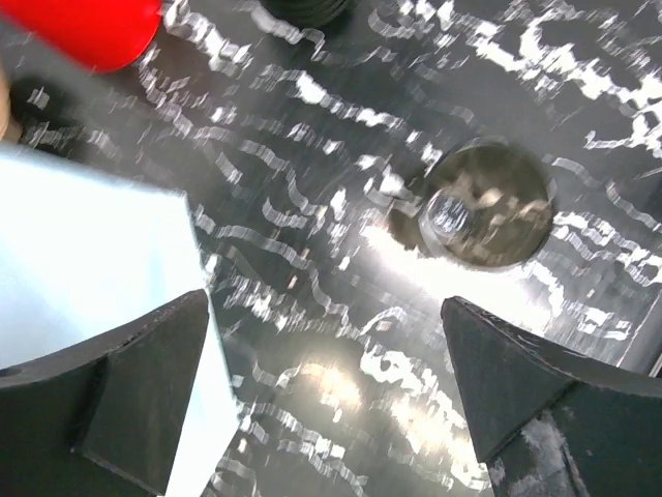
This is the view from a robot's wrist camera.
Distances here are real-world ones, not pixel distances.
d(the spot at pixel <552, 132>, the spot at pixel <449, 233>) - 5 in
lens-to-spot at pixel <310, 200> distance - 14 in
depth at the spot at pixel <332, 225> - 14 in
measured depth of the spot at pixel <543, 84> - 14 in
the spot at pixel <363, 407> depth (from camera) - 14 in
3D distance between the spot at pixel <543, 84> and the spot at pixel <566, 200> - 4 in
